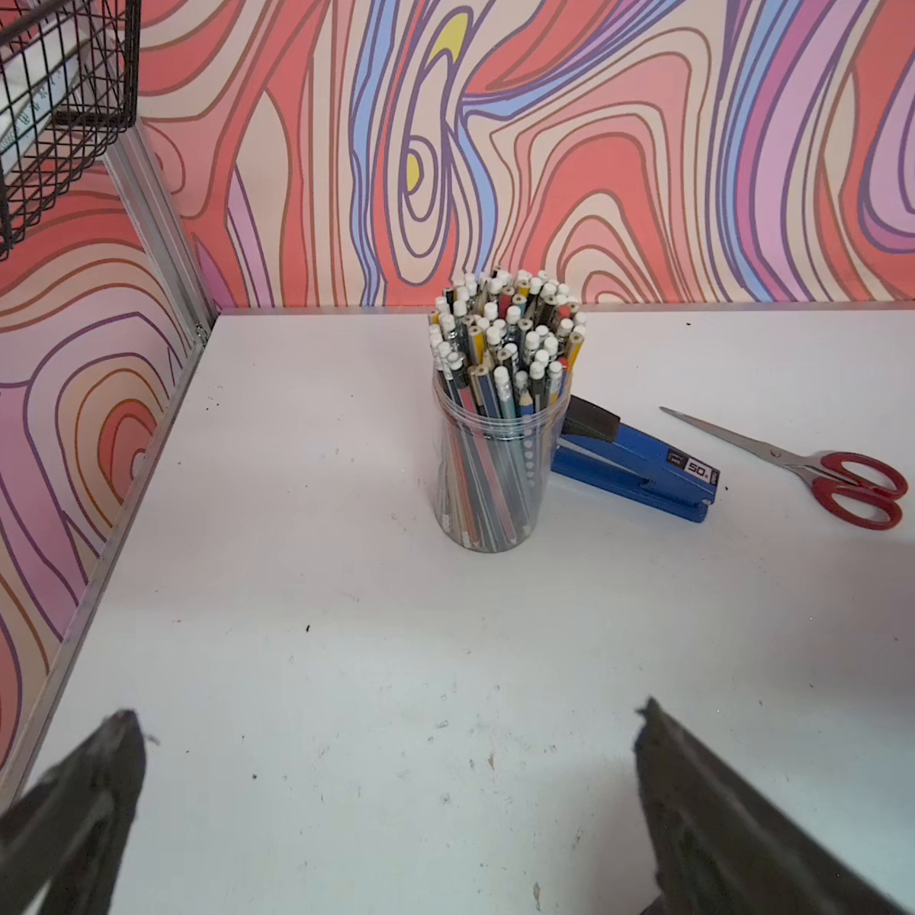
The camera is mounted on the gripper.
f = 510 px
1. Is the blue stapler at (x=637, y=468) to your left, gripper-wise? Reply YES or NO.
NO
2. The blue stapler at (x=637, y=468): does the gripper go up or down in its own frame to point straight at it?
down
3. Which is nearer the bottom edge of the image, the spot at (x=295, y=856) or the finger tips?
the spot at (x=295, y=856)
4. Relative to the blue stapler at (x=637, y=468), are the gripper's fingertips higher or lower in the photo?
lower
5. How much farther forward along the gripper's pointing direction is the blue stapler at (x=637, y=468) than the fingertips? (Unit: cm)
28.7
